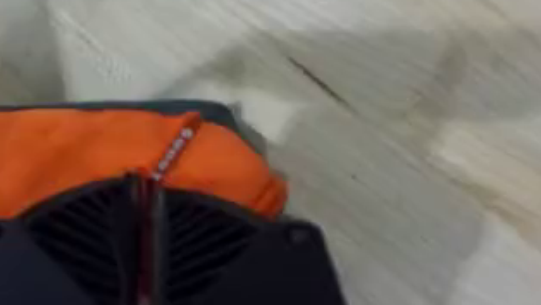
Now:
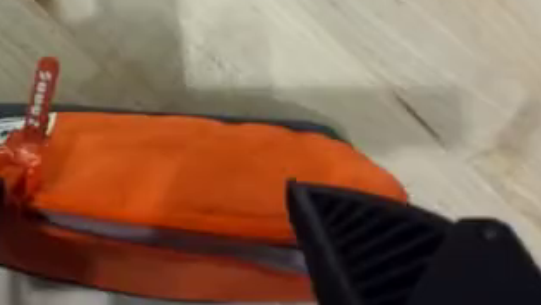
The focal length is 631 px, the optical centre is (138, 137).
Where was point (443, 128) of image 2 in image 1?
[349, 91]
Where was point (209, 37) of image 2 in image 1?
[77, 14]
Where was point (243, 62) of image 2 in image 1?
[116, 39]
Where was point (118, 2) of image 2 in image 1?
out of view
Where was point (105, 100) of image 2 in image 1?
out of view
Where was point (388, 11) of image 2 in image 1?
out of view
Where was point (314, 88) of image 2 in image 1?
[196, 59]
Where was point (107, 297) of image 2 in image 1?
out of view
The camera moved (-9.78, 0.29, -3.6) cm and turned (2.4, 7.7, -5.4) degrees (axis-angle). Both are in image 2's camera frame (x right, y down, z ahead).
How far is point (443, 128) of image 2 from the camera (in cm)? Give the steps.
Same point in image 1: (349, 91)
Lens distortion: small
Corrected for the turn = (349, 91) rotated by (-2.4, -7.7, 5.4) degrees = (260, 134)
Parallax in x = 260 - 443 = -183 px
Pixels from centre = 260 - 138 = 122 px
Depth = (focal length · move right - pixels from centre · move ahead) / parallax = (631 · (-9.78) - 122 · (-3.6)) / (-183) = (-6171.18 - (-439.2)) / (-183) = -5731.98 / (-183) = 31.3 cm
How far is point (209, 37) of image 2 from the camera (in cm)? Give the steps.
Same point in image 1: (77, 14)
Lens distortion: small
Corrected for the turn = (77, 14) rotated by (-2.4, -7.7, 5.4) degrees = (2, 30)
Parallax in x = 2 - 209 = -207 px
Pixels from centre = 2 - 138 = -136 px
Depth = (focal length · move right - pixels from centre · move ahead) / parallax = (631 · (-9.78) - (-136) · (-3.6)) / (-207) = (-6171.18 - 489.6) / (-207) = -6660.78 / (-207) = 32.2 cm
